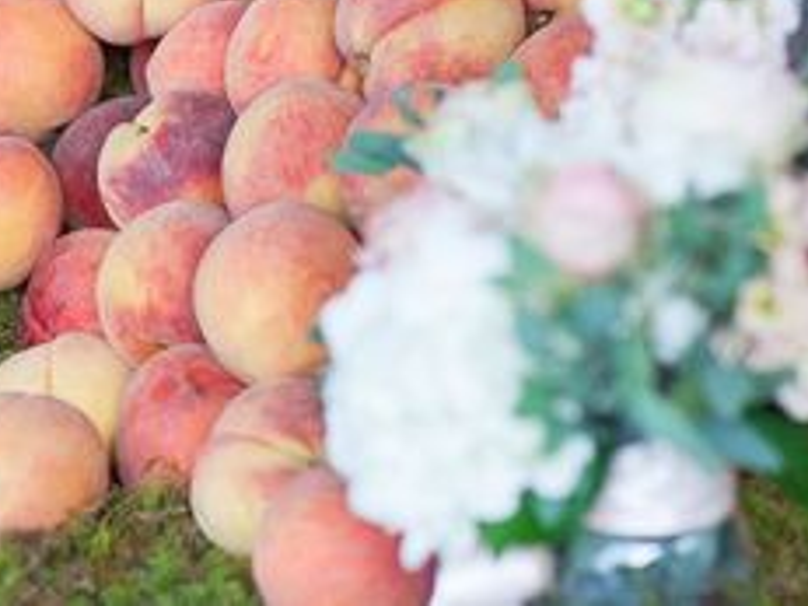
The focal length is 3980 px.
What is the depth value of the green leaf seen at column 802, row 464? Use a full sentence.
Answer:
The camera depth at the green leaf seen at column 802, row 464 is 4 feet.
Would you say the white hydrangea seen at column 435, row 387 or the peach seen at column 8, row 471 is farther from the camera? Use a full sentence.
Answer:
Between the white hydrangea seen at column 435, row 387 and the peach seen at column 8, row 471, the greater distance from the camera belongs to the peach.
